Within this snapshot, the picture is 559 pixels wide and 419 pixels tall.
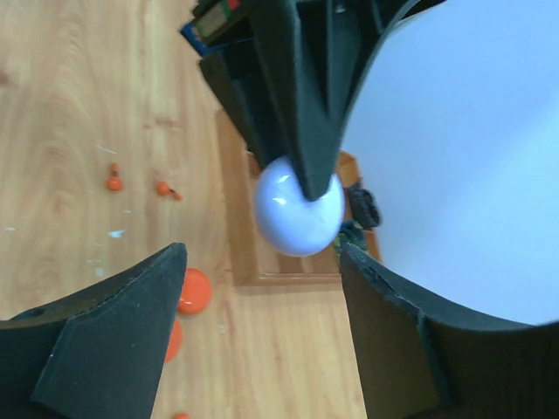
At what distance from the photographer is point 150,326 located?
11.0 centimetres

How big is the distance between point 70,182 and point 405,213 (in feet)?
1.851

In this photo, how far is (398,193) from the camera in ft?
2.227

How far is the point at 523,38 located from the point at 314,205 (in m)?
0.648

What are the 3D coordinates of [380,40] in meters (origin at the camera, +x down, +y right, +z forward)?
(-0.077, 0.048, 0.157)

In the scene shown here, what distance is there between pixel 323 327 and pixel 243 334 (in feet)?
0.561

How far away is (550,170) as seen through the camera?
20.34 inches

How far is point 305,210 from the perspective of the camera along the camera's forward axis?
151 millimetres

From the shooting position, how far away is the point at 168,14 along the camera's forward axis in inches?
20.14

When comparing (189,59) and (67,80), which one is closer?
(67,80)

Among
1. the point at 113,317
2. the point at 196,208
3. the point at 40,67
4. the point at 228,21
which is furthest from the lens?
the point at 196,208

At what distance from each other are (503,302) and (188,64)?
61.2cm

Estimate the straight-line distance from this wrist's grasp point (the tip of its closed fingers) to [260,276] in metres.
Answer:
0.263

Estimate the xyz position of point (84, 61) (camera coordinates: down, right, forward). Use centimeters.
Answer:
(-16.4, -21.6, 37.8)

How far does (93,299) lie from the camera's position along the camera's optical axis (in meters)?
0.085

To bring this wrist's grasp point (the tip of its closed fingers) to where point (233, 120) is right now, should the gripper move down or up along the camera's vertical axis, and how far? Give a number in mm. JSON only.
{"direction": "up", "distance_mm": 62}

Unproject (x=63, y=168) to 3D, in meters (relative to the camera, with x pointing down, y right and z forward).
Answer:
(-0.038, -0.205, 0.322)

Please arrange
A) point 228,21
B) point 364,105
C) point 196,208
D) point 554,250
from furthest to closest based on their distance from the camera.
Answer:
point 364,105
point 554,250
point 196,208
point 228,21

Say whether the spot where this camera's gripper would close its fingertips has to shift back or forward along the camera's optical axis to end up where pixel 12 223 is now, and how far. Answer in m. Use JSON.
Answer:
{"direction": "forward", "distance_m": 0.128}

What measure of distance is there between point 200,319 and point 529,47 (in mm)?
669

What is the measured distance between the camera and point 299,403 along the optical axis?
444mm

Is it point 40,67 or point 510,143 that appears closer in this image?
point 40,67

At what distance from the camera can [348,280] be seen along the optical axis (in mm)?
137

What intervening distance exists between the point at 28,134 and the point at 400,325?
0.357 m

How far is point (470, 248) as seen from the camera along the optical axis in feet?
1.884

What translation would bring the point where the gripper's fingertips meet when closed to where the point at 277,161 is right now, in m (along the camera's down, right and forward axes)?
(-0.041, 0.007, 0.007)
